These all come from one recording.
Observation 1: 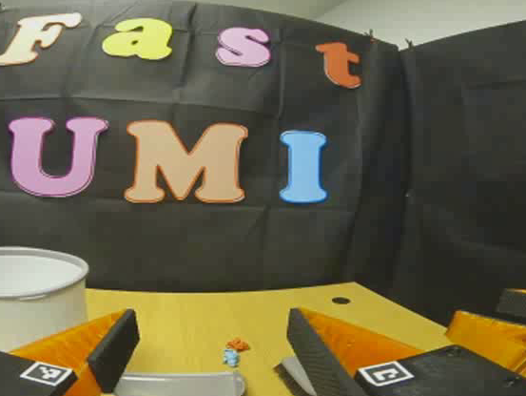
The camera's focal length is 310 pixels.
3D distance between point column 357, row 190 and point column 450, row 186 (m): 0.287
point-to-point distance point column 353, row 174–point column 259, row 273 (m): 0.403
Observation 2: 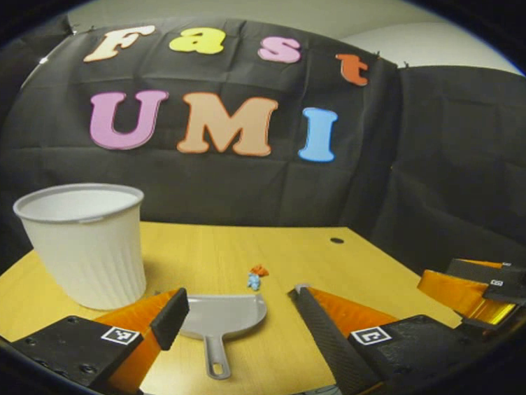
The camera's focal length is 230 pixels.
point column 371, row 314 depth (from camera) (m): 0.083
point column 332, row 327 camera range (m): 0.077
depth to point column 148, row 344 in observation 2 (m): 0.063
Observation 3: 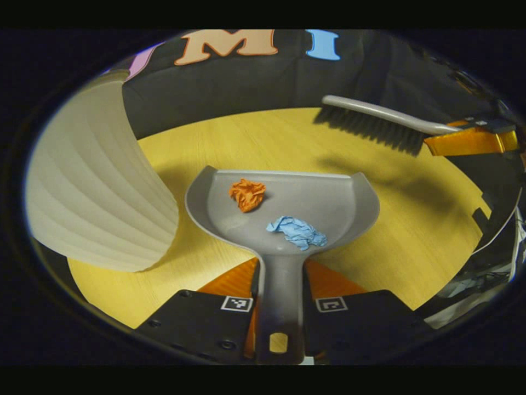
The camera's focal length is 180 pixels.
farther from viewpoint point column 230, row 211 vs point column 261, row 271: point column 230, row 211
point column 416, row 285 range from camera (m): 0.125
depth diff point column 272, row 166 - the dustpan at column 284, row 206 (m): 0.095
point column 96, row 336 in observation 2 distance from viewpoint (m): 0.048
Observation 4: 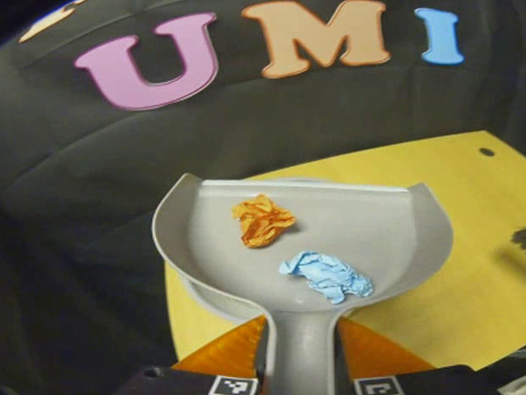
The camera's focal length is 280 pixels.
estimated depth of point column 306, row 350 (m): 0.104
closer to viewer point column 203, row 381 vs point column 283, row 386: point column 203, row 381
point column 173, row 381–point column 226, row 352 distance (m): 0.033
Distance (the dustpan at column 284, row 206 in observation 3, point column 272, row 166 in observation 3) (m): 0.122
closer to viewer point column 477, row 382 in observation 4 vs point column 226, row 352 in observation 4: point column 477, row 382 in observation 4
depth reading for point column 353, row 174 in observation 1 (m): 0.825
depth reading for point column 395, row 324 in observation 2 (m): 0.063
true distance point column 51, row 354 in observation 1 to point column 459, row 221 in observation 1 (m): 0.907
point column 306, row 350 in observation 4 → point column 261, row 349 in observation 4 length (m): 0.024
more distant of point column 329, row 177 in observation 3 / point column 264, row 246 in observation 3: point column 329, row 177 in observation 3
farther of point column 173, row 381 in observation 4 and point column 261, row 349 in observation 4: point column 261, row 349 in observation 4
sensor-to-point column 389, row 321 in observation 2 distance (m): 0.073
